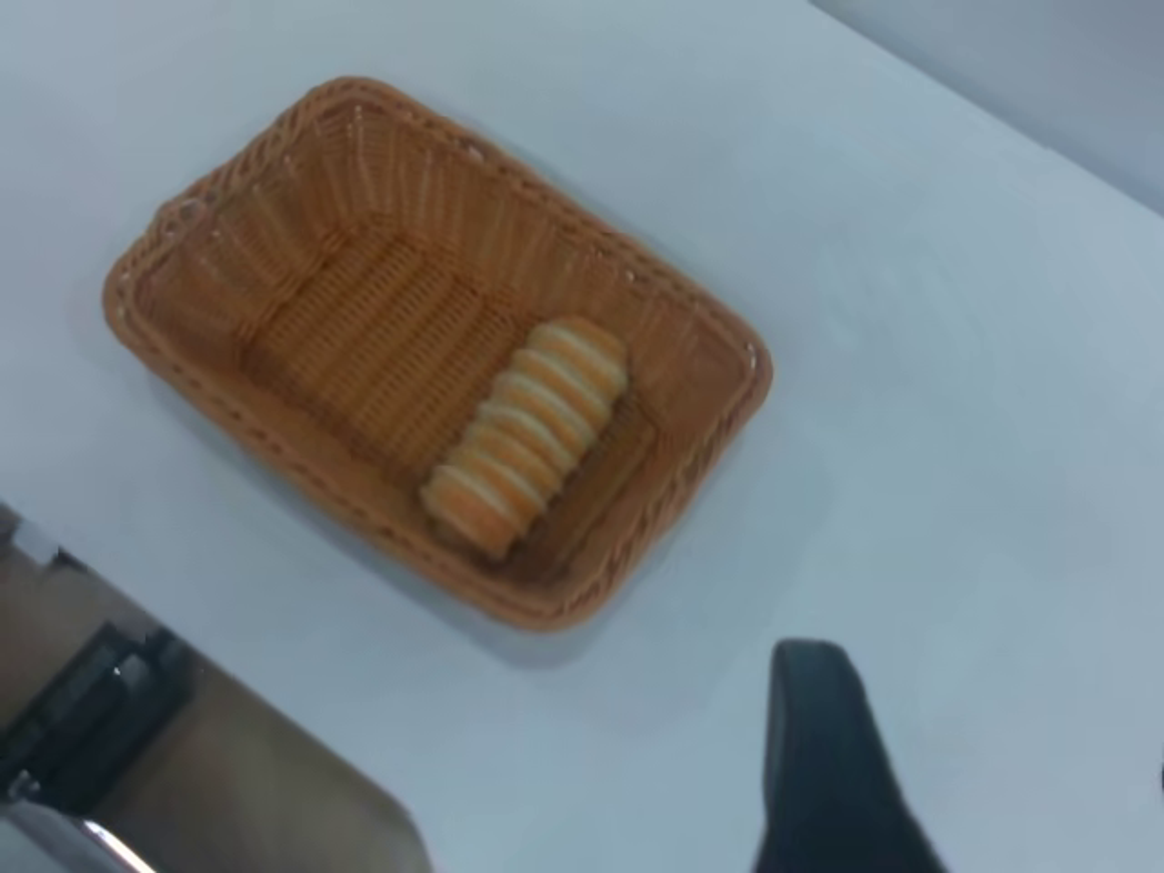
what length is the bread
(1) 14.1 cm
(2) 21.7 cm
(1)
Width of the bread please.
(1) 12.9 cm
(2) 6.1 cm
(3) 1.4 cm
(4) 2.9 cm
(2)
I'm wondering how far the basket near x=184, y=337 is from the bread near x=524, y=437.
(1) 11.6 cm
(2) 18.5 cm
(2)
Need the basket's length.
(1) 30.2 cm
(2) 5.6 cm
(3) 9.9 cm
(4) 17.3 cm
(1)
Guess how far the basket is from the lens.
(1) 13.0 cm
(2) 57.8 cm
(3) 27.4 cm
(4) 121.7 cm
(2)
